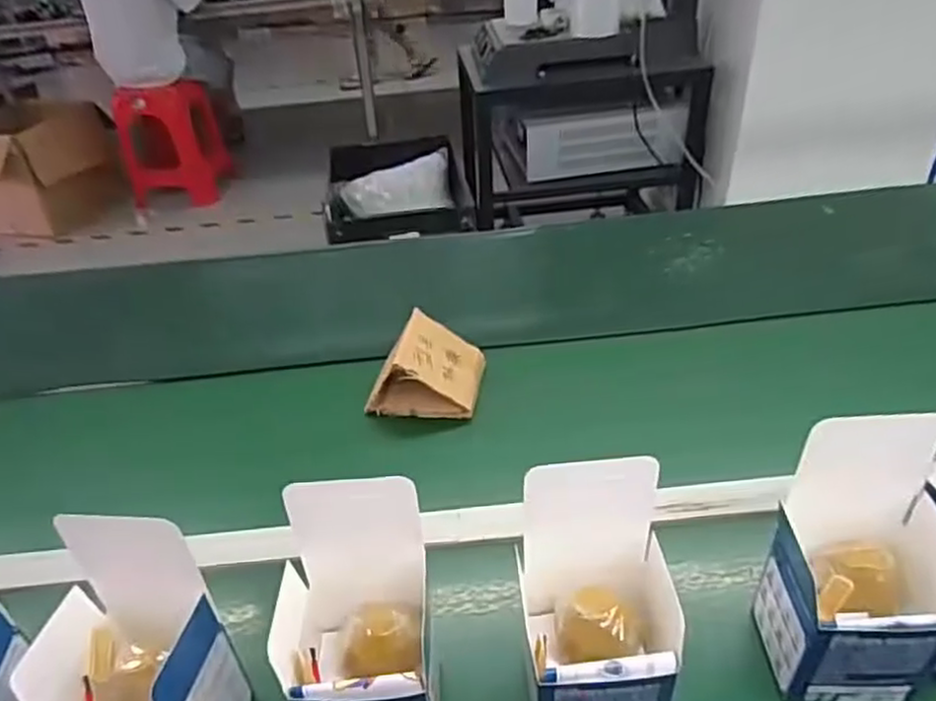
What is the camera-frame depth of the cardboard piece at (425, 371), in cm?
73.8
